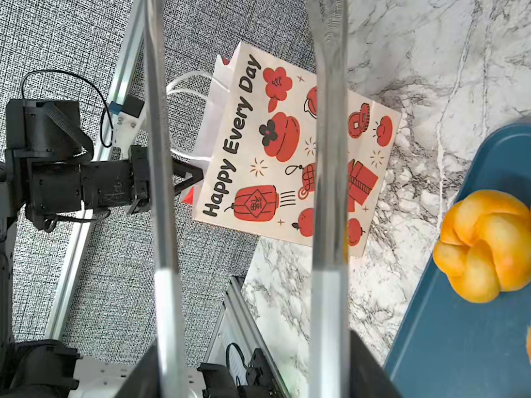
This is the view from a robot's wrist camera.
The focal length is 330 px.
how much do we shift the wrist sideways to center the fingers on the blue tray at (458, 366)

right 205mm

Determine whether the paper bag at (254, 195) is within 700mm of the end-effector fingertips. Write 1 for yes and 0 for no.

1

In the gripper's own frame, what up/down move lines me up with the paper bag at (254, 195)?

down 119mm

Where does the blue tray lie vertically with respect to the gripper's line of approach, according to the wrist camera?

down 226mm

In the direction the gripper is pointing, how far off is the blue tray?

151mm

